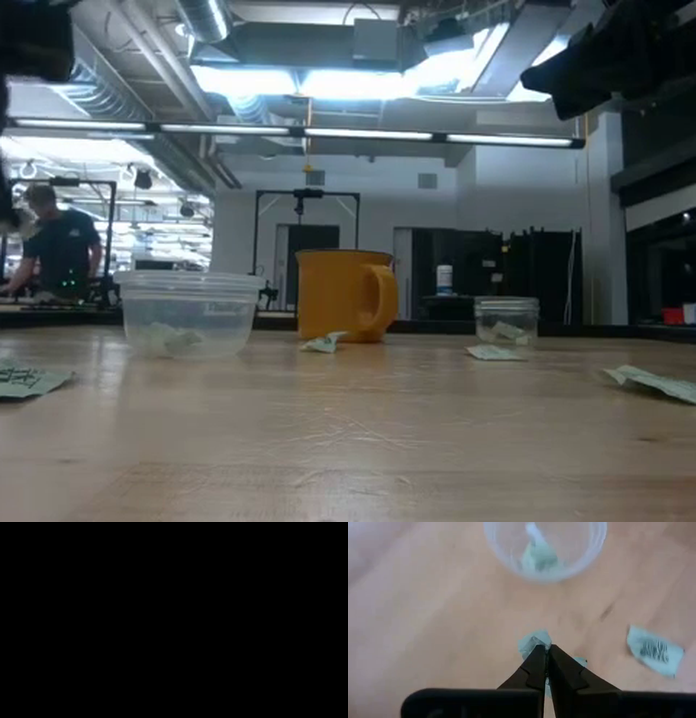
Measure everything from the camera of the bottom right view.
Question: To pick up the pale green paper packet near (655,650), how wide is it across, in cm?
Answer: Around 3.7 cm across.

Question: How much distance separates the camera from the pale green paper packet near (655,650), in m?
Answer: 0.198 m.

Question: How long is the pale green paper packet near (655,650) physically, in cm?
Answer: My estimate is 6.6 cm.

